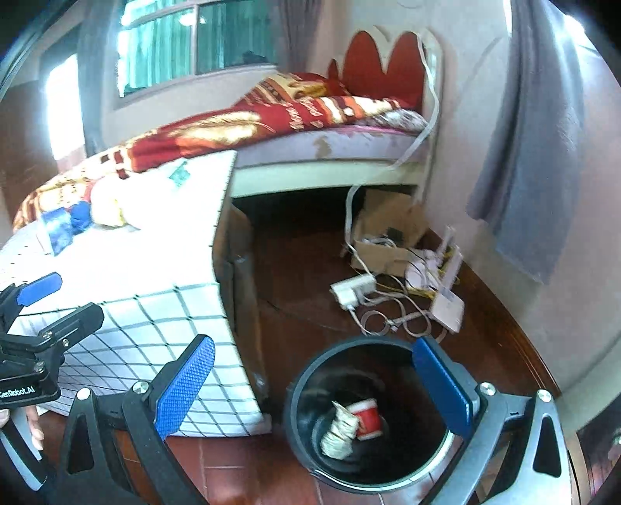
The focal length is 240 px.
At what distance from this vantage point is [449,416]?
6.6 cm

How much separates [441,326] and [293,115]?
78.8 cm

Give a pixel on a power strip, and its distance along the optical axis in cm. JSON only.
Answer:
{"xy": [353, 291], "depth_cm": 70.2}

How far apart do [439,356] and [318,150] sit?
2.436 ft

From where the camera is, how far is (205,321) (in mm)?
216

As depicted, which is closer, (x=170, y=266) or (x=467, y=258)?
(x=170, y=266)

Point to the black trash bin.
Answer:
(299, 408)

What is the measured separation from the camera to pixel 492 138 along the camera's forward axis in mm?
385

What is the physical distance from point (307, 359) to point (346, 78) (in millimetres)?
1673

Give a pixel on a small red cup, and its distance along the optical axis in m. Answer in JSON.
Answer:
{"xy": [367, 422], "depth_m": 0.410}

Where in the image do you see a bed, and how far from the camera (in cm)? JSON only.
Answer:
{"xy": [311, 155], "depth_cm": 70.9}

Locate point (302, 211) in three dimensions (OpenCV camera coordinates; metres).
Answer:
(-0.053, -0.283, 1.194)

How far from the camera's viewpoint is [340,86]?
1.19 metres

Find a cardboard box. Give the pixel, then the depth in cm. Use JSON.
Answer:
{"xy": [388, 229], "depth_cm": 96.4}

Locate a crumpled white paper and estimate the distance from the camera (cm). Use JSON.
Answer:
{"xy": [340, 429], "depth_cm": 39.4}

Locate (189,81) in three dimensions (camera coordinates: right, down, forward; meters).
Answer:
(-1.067, -1.600, 1.375)

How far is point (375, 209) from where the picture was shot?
945mm

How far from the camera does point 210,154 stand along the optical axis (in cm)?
56.7

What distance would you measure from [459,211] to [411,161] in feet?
0.87

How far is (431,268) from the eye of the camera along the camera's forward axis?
805 mm

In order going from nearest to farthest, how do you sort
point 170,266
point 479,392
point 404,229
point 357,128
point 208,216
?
point 479,392, point 170,266, point 208,216, point 357,128, point 404,229

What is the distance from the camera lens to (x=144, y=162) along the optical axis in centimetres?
54.1

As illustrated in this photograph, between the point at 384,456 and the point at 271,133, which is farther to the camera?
the point at 271,133
